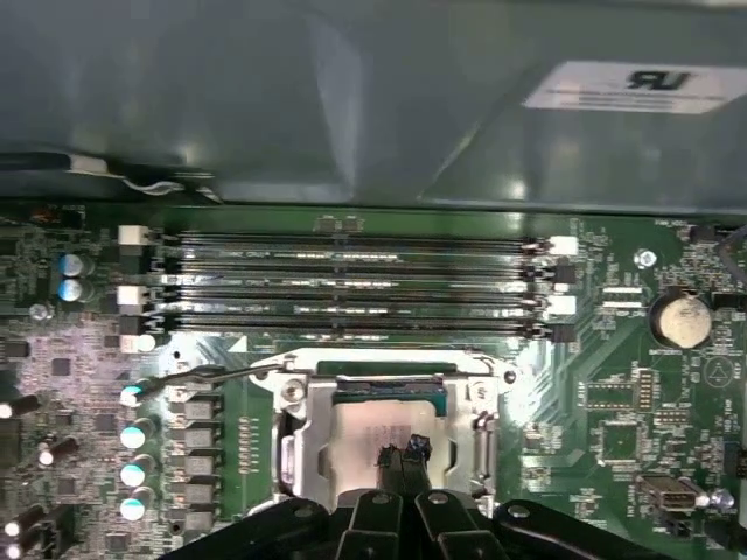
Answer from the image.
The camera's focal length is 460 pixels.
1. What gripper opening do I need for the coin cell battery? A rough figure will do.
0.02 m
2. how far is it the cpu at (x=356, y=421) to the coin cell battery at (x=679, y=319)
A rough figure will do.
0.13 m
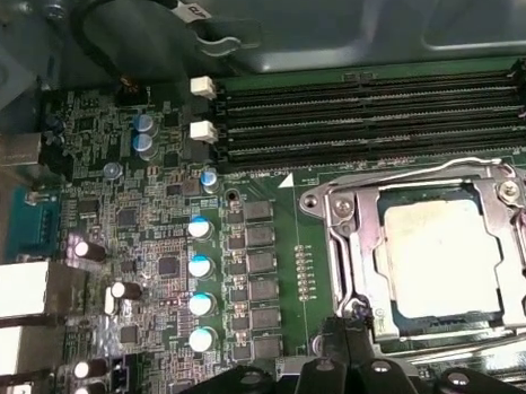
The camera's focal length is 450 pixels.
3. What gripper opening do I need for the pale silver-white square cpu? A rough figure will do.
0.05 m
